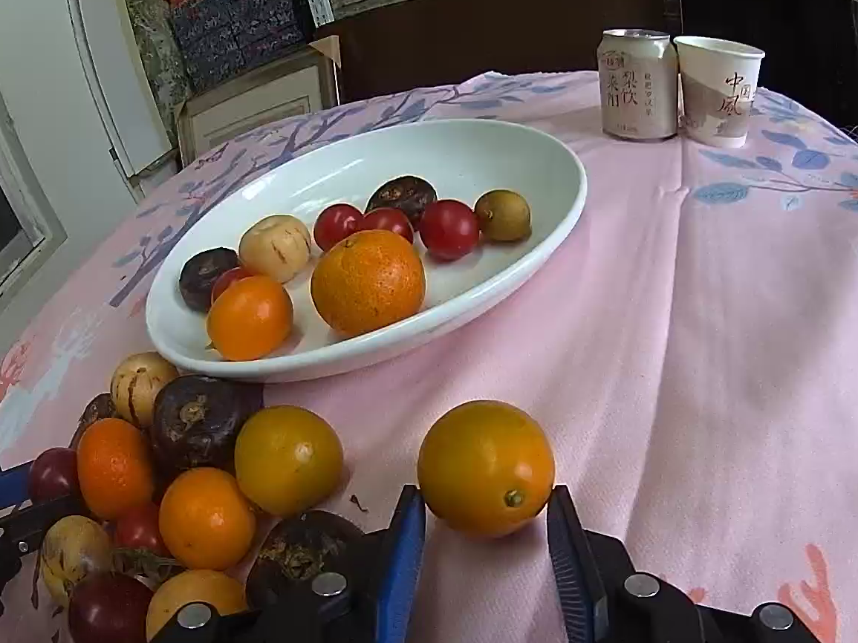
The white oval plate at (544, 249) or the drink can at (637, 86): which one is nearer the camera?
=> The white oval plate is closer.
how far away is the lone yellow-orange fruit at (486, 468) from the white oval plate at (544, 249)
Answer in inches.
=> It comes to 3.8 in.
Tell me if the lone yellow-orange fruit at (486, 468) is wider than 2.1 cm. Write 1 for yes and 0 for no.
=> 1
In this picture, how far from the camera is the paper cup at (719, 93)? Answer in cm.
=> The depth is 25.5 cm.
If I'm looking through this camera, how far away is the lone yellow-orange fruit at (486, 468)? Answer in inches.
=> Estimated at 4.2 in.
